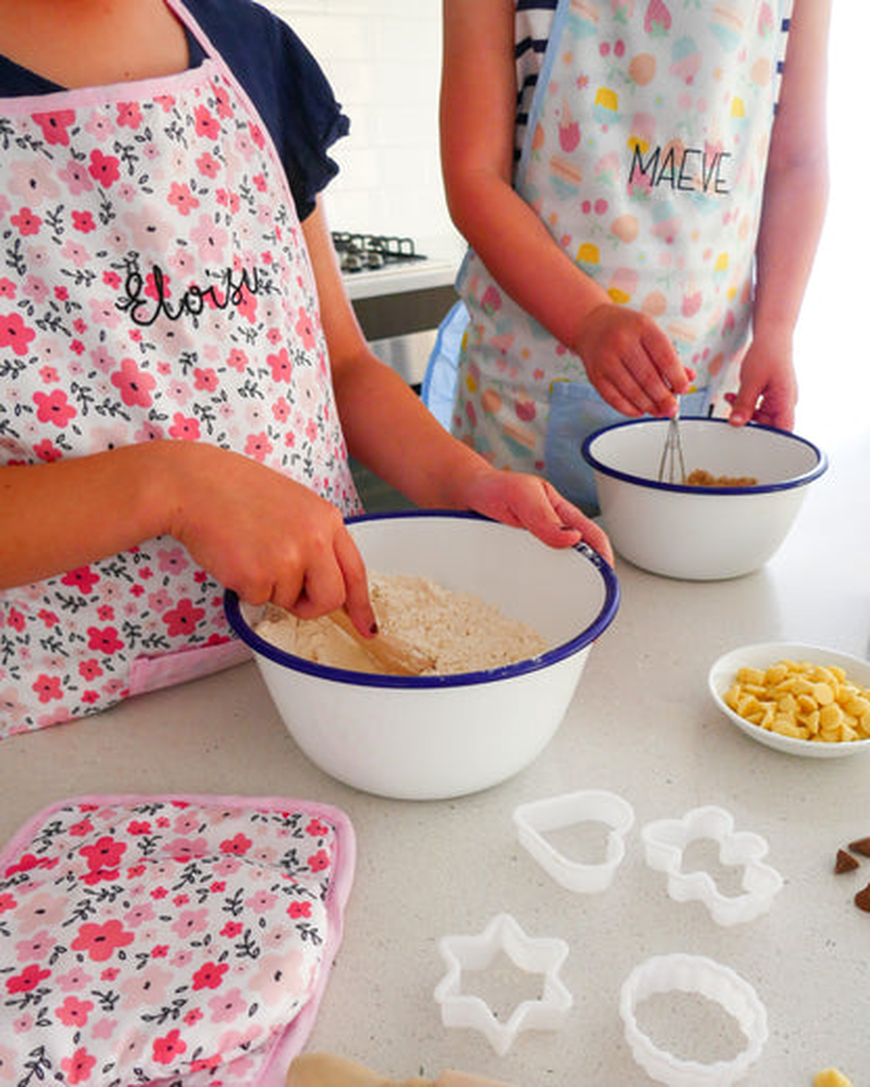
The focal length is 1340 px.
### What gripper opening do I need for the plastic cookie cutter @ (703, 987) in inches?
2.5 inches wide.

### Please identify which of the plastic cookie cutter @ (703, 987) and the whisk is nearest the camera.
It's the plastic cookie cutter.

